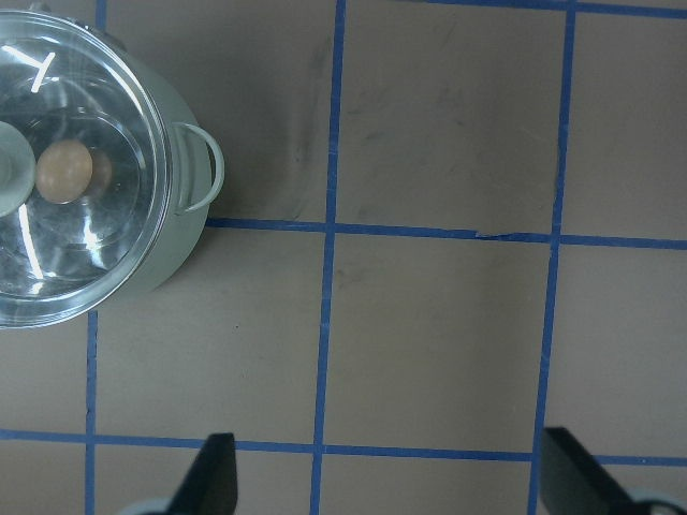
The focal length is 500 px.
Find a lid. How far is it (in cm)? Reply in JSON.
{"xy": [84, 171], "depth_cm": 44.3}
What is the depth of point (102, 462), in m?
0.533
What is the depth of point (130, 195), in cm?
46.5
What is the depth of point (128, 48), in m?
0.502
